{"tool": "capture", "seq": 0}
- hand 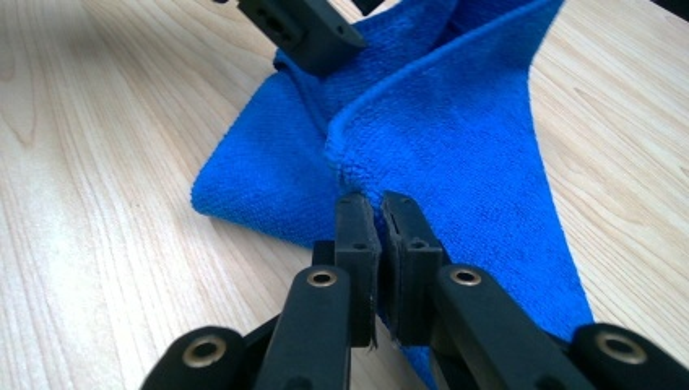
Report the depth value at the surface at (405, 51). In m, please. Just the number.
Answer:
0.160
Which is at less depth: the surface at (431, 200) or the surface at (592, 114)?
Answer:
surface at (431, 200)
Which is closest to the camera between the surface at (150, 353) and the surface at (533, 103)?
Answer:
surface at (150, 353)
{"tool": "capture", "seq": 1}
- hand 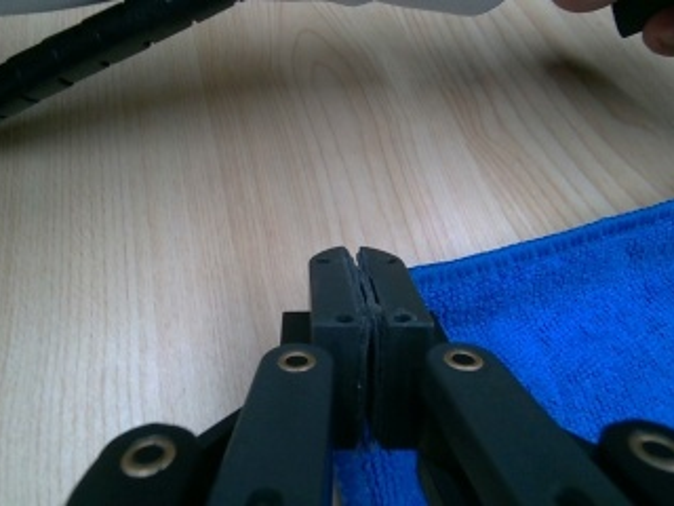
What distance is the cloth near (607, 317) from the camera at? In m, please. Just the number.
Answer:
0.128
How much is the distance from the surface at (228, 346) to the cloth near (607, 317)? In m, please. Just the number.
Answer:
0.103
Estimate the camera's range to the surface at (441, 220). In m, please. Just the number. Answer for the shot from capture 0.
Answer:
0.147
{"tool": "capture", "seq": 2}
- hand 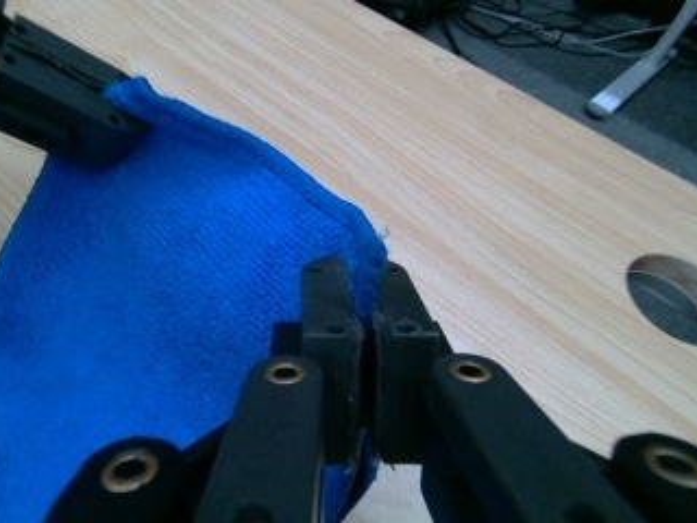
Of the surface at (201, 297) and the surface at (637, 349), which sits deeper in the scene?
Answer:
surface at (637, 349)
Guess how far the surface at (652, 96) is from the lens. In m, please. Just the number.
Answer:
1.561
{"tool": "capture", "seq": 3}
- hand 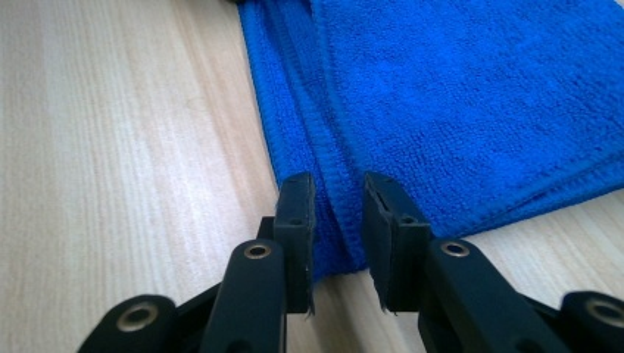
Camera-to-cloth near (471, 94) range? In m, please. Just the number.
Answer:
0.125
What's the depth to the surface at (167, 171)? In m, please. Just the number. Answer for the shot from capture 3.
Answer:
0.122
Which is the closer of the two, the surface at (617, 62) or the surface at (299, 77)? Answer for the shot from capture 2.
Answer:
surface at (299, 77)
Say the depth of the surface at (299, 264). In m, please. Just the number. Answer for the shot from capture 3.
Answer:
0.069
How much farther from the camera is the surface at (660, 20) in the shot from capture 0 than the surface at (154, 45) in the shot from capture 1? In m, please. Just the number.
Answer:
0.129
